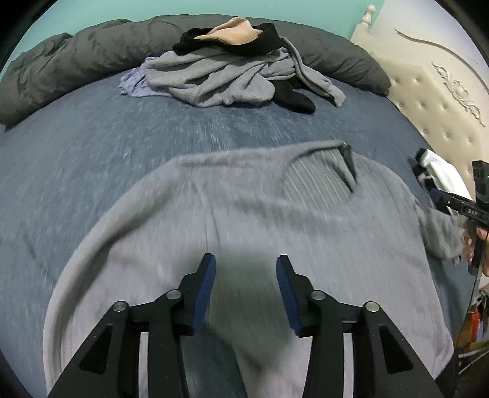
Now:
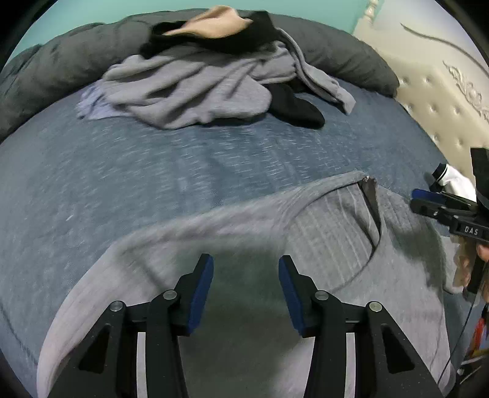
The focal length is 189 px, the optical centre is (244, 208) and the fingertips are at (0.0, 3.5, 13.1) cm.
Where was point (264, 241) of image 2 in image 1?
[269, 172]
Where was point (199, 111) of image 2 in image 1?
[223, 95]
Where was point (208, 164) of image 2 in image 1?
[230, 129]
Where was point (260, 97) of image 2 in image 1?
[267, 89]
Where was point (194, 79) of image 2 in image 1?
[220, 73]
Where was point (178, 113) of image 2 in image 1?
[208, 96]
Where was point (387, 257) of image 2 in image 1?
[364, 199]
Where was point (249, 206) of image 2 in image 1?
[259, 150]
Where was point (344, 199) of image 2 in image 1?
[327, 156]
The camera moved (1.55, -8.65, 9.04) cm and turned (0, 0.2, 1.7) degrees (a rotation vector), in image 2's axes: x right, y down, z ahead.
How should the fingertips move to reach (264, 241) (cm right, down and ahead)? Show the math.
Match in image 1: (269, 172)
Lens distortion: small
Corrected for the turn = (269, 172) rotated by (0, -0.2, -1.7) degrees = (267, 171)
Parallax in y = 171 - 241 = -70 px
Pixels from centre = 171 - 208 = -37 px
Depth = (focal length · move down - pixels from centre · move ahead) / parallax = (189 · (-8.65) - (-37) · 9.04) / (-70) = (-1634.85 - (-334.48)) / (-70) = -1300.37 / (-70) = 18.6 cm
Right of the camera = (x - centre x) · depth / focal length = (264 - 244) · 18.6 / 189 = 2.0 cm
Down from the camera = (y - centre y) · depth / focal length = (241 - 208) · 18.6 / 189 = 3.2 cm
Offset = (right, down, depth) - fingertips = (2.0, 3.2, 18.6) - (0.0, 3.5, 13.1) = (2.0, -0.3, 5.5) cm
Would closing now pinch that exact spot? no
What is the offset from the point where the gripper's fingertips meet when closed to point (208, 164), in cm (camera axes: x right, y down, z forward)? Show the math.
Match in image 1: (230, 129)
Lens distortion: too large to triangulate
Estimated depth ≈ 22.3 cm
Right of the camera ≈ -4.4 cm
Down from the camera ≈ -5.4 cm
Offset = (right, down, depth) - fingertips = (-4.4, -5.4, 22.3) - (0.0, 3.5, 13.1) = (-4.4, -8.9, 9.2) cm
Would closing now pinch that exact spot? no
